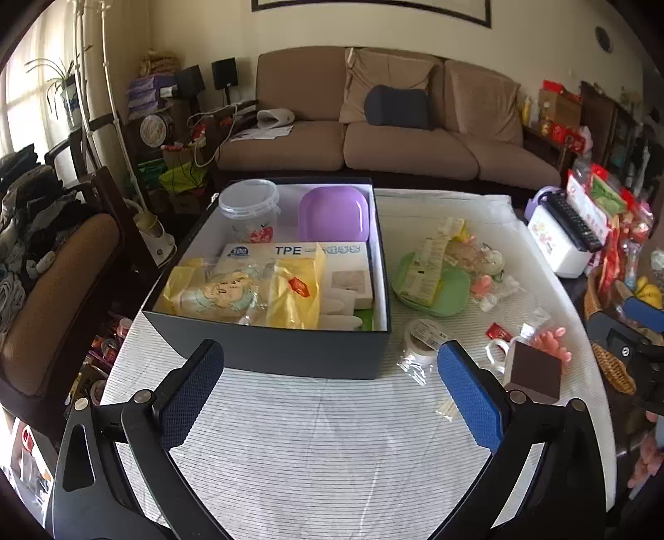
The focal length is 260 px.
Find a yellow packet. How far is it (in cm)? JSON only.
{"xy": [294, 306], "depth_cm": 28.0}
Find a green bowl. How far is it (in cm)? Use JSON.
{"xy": [450, 300], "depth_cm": 38.1}
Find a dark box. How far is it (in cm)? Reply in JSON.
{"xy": [301, 353], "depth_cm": 25.5}
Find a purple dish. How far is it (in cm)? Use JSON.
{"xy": [333, 212], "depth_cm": 47.7}
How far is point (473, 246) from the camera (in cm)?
45.2
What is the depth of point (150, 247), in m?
1.011
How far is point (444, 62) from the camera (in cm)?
114.3
